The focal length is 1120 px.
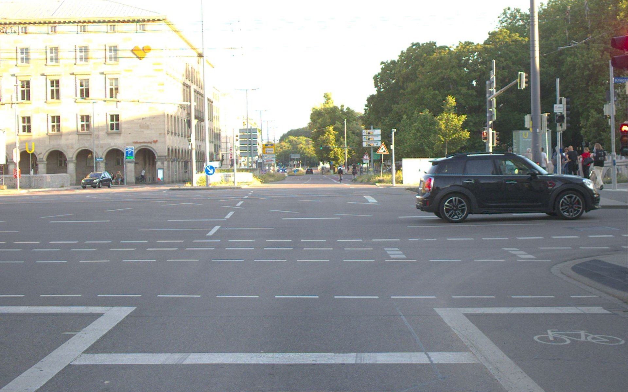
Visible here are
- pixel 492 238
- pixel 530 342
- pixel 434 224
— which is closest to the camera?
pixel 530 342

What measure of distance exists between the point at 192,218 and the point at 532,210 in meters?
8.71

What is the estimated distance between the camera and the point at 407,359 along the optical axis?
9087 millimetres

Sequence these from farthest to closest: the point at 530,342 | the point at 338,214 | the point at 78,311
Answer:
the point at 338,214, the point at 78,311, the point at 530,342

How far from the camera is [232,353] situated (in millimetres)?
9413

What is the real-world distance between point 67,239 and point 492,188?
9.71 meters

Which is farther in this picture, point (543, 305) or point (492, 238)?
point (492, 238)

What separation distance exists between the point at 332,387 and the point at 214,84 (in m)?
57.6

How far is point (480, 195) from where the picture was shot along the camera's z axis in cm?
2585

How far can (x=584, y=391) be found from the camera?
7767 millimetres

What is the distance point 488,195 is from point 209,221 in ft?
22.6

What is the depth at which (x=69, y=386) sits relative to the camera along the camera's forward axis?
8.11 metres

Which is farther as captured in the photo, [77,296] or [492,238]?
[492,238]

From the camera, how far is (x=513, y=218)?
1066 inches

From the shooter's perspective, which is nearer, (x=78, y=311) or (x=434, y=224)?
(x=78, y=311)

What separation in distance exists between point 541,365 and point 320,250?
11.1 m

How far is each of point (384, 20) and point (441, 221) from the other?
657 inches

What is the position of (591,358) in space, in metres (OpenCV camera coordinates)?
(2.29, 1.36, 9.17)

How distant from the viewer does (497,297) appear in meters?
13.5

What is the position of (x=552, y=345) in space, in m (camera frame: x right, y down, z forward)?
(2.11, 1.34, 9.84)

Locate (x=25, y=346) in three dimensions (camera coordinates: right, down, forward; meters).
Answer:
(-2.48, 1.33, 9.71)

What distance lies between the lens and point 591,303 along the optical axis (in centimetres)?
1286

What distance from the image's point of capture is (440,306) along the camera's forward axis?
12610mm
